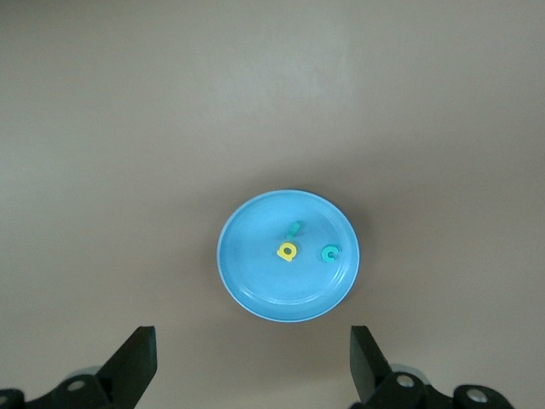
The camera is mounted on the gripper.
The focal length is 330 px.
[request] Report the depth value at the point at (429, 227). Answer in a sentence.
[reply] Along the camera's viewing axis, the point at (429, 227) is 46.9 cm out.
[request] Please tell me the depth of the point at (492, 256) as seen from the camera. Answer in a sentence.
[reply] The camera is separated from the point at (492, 256) by 47.6 cm.
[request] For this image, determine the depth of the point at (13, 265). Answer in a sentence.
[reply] In this image, the depth of the point at (13, 265) is roughly 50.6 cm.
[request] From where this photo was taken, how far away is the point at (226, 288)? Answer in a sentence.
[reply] The point at (226, 288) lies at roughly 50.3 cm from the camera.
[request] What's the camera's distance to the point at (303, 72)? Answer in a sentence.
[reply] Looking through the camera, the point at (303, 72) is about 42.6 cm away.
